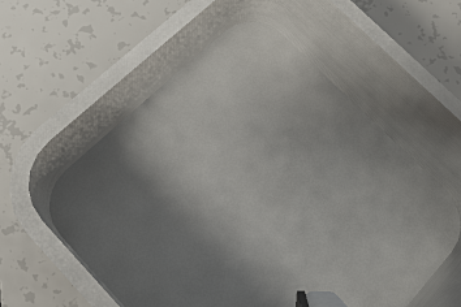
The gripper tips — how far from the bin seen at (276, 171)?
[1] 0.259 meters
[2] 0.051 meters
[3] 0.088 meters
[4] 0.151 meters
[4]
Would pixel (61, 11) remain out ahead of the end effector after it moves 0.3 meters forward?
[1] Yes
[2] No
[2]
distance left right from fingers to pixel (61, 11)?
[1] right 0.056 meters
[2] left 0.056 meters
[2]
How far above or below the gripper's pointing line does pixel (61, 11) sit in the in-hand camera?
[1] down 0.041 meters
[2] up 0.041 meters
[2]
